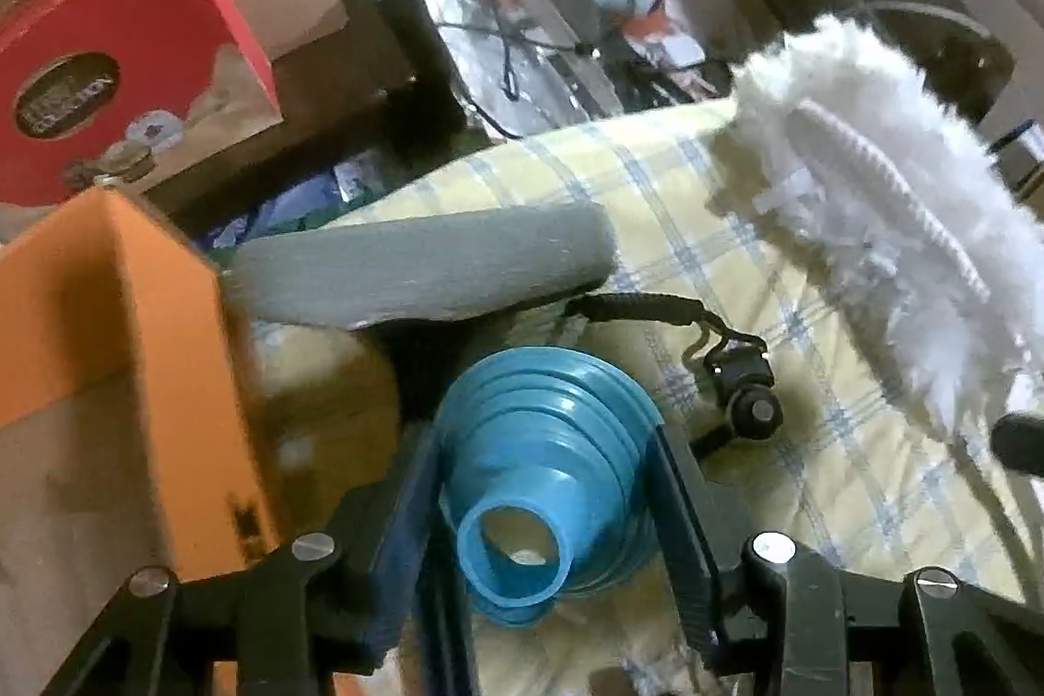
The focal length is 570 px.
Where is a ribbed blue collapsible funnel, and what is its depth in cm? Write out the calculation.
Position in the image: (543, 431)
Opposite edges: (442, 492), (636, 477)
Size in the image = √((636 − 442)² + (492 − 477)²) = 195 px
Physical size ≈ 4.0 cm
Distance from the camera = focal length × physical size ÷ size in the image = 570 × 4.0 ÷ 195 = 11.7 cm
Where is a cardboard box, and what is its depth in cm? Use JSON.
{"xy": [66, 410], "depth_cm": 20.0}
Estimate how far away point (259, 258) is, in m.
0.180
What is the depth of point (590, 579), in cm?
10.9
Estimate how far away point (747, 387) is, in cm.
20.0
